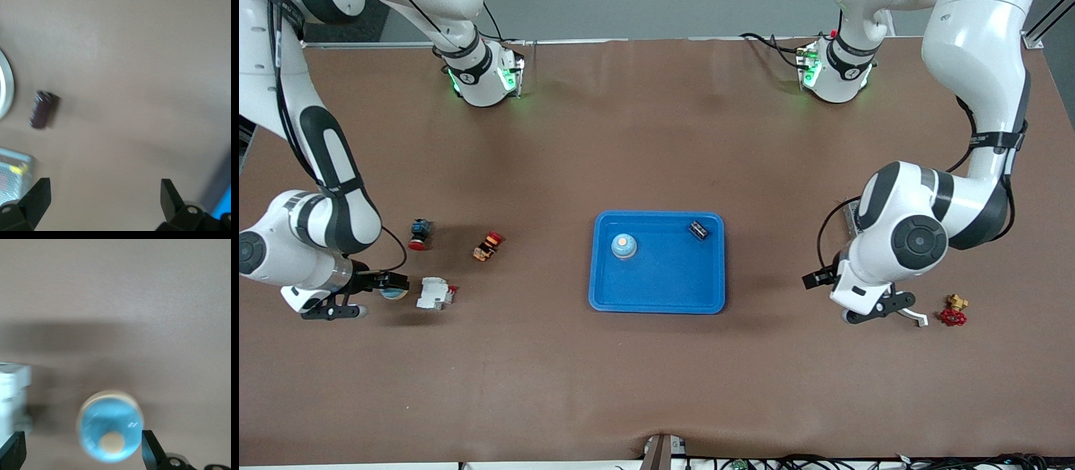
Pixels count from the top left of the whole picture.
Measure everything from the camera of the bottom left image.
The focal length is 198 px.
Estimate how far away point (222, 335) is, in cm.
18.4
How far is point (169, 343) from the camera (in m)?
0.187
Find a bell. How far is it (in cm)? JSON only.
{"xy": [110, 425], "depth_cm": 17.0}
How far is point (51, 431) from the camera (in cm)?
21.0
